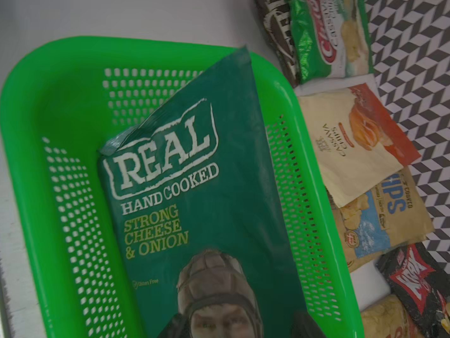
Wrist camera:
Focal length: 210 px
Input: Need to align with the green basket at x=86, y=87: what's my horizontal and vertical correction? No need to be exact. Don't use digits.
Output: Left twelve centimetres, up nine centimetres.
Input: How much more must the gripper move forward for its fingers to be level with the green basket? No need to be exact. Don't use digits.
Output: Fourteen centimetres.
